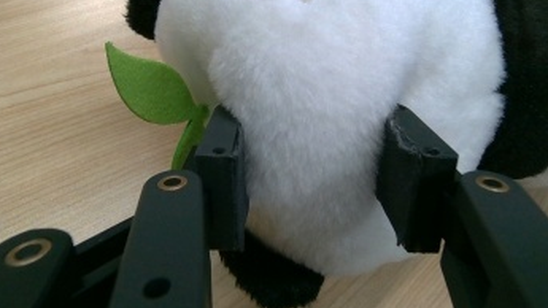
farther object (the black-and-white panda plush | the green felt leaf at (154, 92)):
the green felt leaf
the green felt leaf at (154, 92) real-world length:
31 mm
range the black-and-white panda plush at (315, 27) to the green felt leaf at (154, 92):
63 mm
